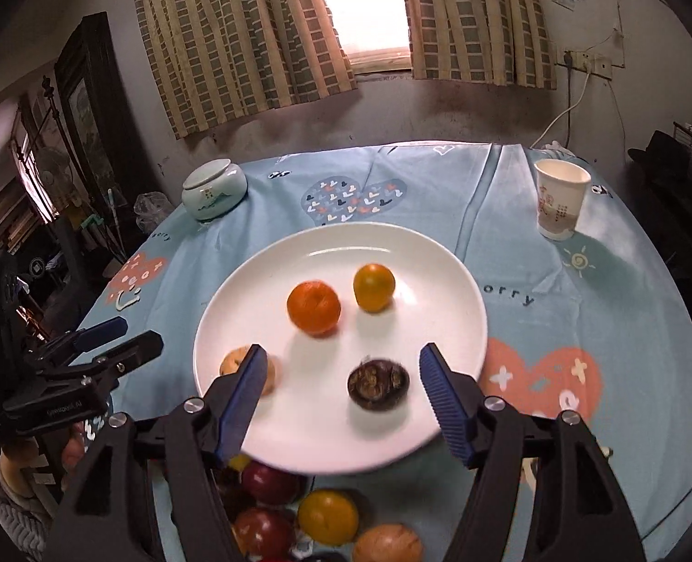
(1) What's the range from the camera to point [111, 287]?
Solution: Estimated at 40.6 cm.
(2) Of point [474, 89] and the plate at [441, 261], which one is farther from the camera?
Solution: Point [474, 89] lies farther out.
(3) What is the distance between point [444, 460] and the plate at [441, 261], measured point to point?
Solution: It's about 17.4 cm.
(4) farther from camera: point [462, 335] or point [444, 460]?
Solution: Farther: point [462, 335]
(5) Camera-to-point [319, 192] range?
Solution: 45.3 cm, roughly.
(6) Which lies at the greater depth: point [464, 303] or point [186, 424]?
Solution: Point [464, 303], by depth.
